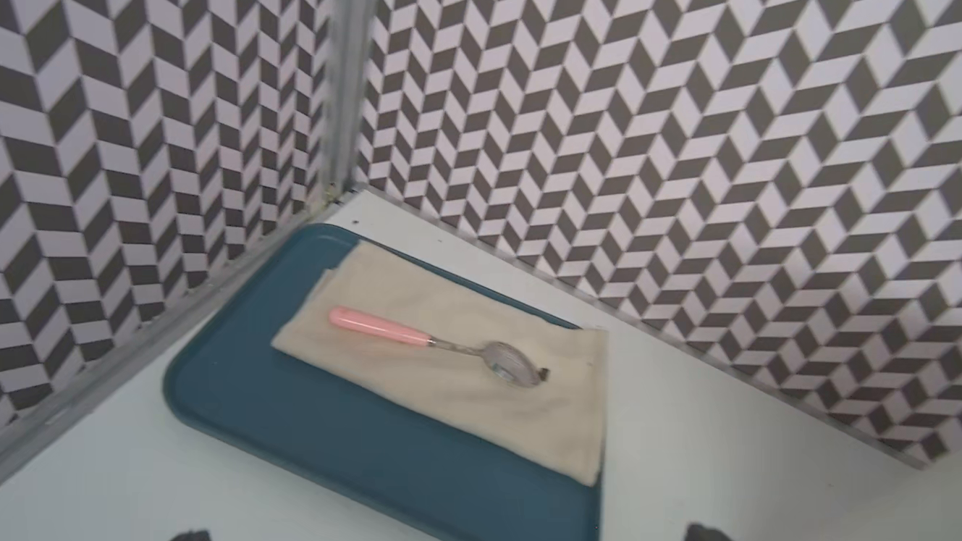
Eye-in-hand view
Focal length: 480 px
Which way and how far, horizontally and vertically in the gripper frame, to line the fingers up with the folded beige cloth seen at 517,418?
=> It's 0.073 meters to the right and 0.185 meters down.
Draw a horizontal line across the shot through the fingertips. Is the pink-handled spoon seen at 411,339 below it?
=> No.
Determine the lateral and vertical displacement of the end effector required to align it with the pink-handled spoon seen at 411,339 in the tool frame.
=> Aligning the claw with the pink-handled spoon seen at 411,339 in the gripper frame takes 0.010 meters to the left and 0.157 meters down.
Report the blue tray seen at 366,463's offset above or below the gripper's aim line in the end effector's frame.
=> In the tool frame, the vertical correction needed to align with the blue tray seen at 366,463 is 0.183 meters down.
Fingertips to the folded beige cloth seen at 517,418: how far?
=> The gap is 0.300 meters.
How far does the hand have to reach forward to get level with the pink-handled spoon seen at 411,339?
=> I'd say 0.284 meters.
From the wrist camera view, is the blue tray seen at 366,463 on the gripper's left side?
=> Yes
